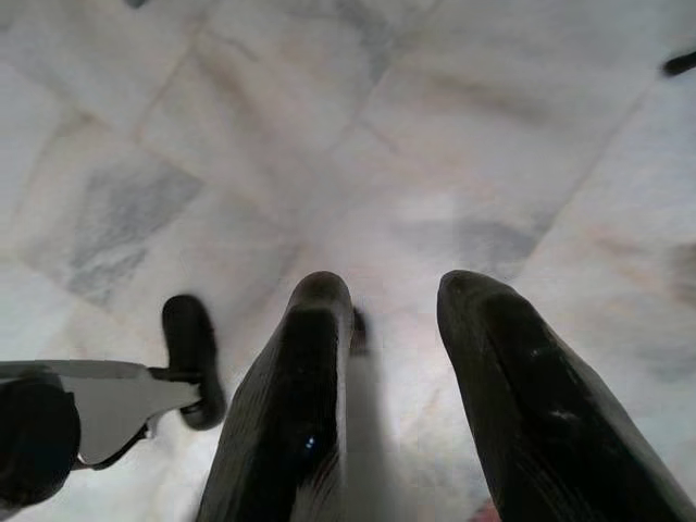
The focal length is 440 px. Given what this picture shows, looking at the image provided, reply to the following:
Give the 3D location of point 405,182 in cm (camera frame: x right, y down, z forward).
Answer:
(8.3, -10.9, 64.7)

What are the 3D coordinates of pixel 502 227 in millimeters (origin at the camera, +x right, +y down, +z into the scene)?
(224, -42, 637)

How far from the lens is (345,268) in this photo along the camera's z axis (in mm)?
645

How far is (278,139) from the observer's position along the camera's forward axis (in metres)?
0.66

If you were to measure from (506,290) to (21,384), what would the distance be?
1.105 feet

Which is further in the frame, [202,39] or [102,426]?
[202,39]

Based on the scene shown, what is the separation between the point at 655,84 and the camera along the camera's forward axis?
0.64 m

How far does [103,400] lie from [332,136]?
45.1 cm

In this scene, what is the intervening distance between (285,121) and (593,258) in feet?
1.61

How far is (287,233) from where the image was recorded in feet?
2.14

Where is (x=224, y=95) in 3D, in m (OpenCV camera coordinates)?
(-0.190, -0.247, 0.670)

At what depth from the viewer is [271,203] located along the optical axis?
2.151 ft

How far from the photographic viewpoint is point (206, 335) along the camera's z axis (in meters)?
0.64

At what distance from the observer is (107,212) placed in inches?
26.51

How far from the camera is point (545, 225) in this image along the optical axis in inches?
24.98

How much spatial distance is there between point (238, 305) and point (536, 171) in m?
0.48

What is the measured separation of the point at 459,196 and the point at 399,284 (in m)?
0.16

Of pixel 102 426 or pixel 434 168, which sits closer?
pixel 102 426

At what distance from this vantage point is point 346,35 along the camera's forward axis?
663mm

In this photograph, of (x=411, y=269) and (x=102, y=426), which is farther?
(x=411, y=269)

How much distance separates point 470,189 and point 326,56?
29.5cm
